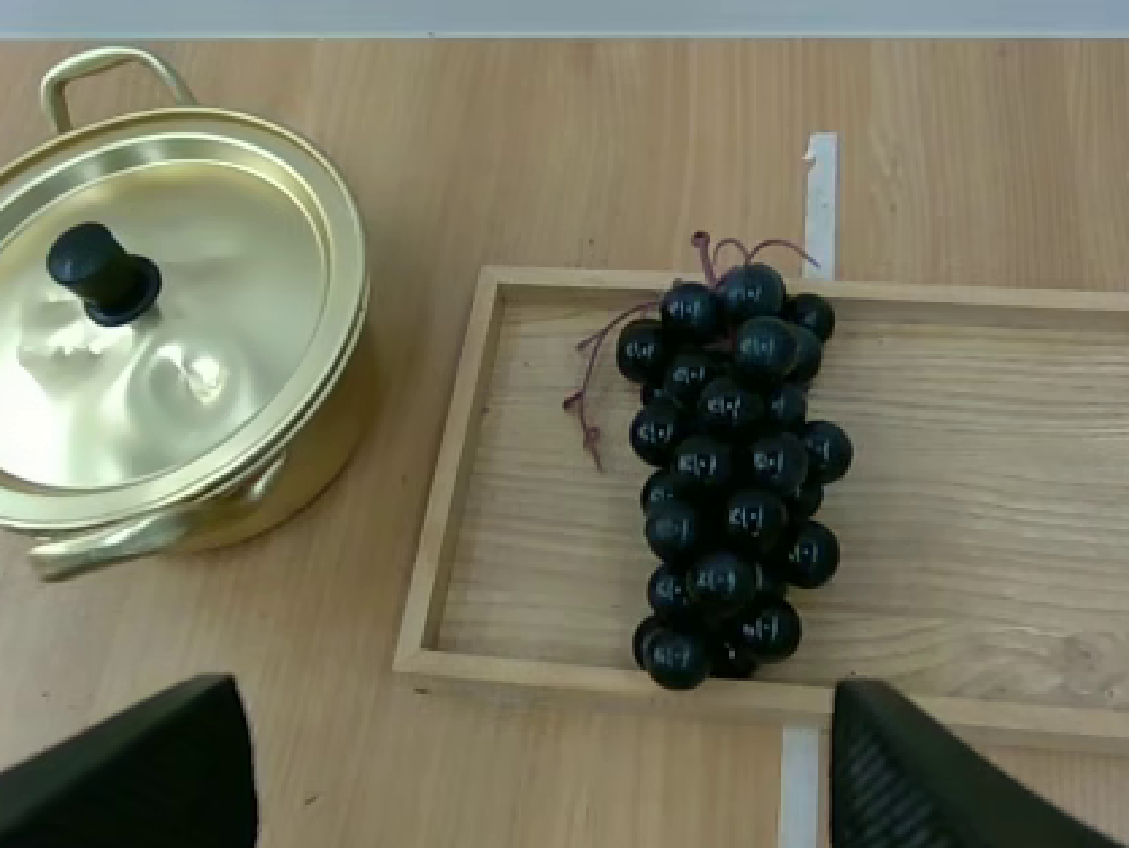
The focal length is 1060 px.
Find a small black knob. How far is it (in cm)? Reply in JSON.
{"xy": [90, 263], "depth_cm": 32.7}
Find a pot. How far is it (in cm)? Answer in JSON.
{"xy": [120, 365], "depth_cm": 34.1}
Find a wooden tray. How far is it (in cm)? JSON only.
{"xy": [1019, 514], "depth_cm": 35.9}
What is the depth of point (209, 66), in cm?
50.6
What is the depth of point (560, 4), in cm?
47.5
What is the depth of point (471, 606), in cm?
36.4
